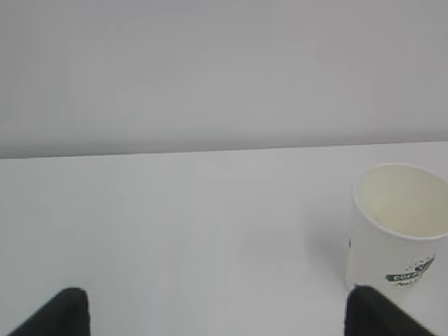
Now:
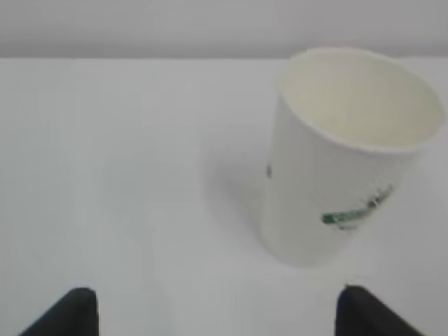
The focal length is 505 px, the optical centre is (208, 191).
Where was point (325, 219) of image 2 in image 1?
[388, 278]
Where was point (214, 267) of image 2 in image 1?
[313, 304]
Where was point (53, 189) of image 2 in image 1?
[205, 247]
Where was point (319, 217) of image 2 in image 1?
[384, 277]
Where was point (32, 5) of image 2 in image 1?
[186, 117]
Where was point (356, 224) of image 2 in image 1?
[411, 281]
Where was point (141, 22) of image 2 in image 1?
[259, 123]
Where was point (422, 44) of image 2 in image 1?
out of view
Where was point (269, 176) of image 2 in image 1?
[349, 246]
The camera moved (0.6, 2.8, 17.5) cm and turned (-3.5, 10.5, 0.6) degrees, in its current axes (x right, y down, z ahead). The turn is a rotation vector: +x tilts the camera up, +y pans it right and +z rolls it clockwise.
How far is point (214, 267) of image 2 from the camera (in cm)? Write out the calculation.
Match in image 1: (313, 304)
Lens distortion: small
Without the rotation = (313, 304) rotated by (3.5, -10.5, -0.6) degrees = (219, 269)
Parallax in x = 219 - 214 = 5 px, too small to triangulate
Estimated depth: about 30.9 cm
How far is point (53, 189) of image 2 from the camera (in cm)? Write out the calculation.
Match in image 1: (205, 247)
Lens distortion: small
Without the rotation = (205, 247) rotated by (3.5, -10.5, -0.6) degrees = (112, 217)
Parallax in x = 112 - 53 = 59 px
Pixels from centre = 112 - 208 = -96 px
Depth = (focal length * move right - pixels from centre * move ahead) / parallax = (505 * 0.6 - (-96) * 17.5) / 59 = (303 - (-1680)) / 59 = 1983 / 59 = 33.6 cm
